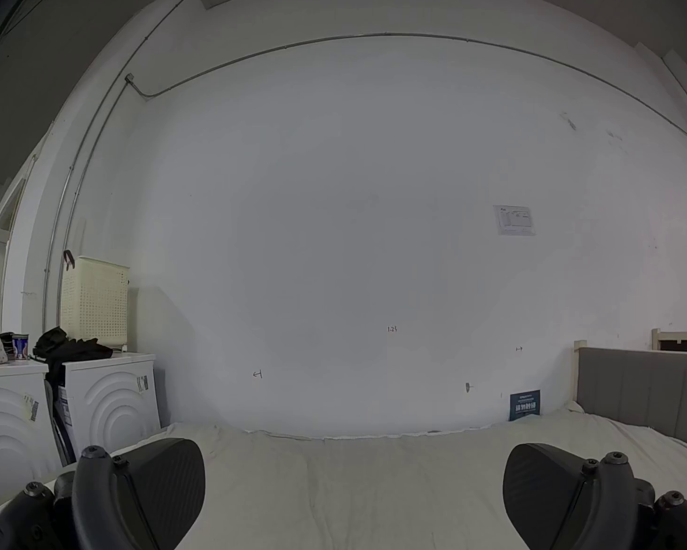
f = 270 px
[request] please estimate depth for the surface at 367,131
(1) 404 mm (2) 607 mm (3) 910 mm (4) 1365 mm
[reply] 4
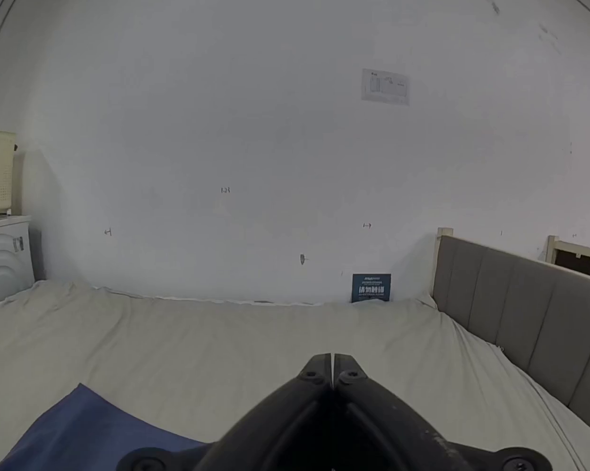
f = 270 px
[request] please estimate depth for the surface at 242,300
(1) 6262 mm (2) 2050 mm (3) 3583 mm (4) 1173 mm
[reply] 4
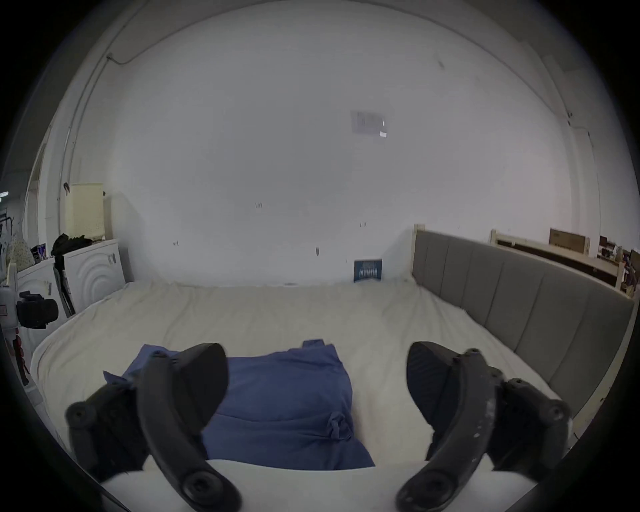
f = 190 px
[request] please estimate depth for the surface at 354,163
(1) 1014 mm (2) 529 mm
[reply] 1
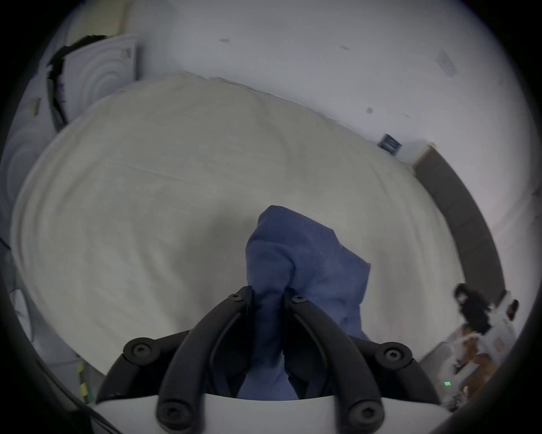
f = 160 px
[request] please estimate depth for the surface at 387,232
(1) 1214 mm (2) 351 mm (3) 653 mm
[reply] 2
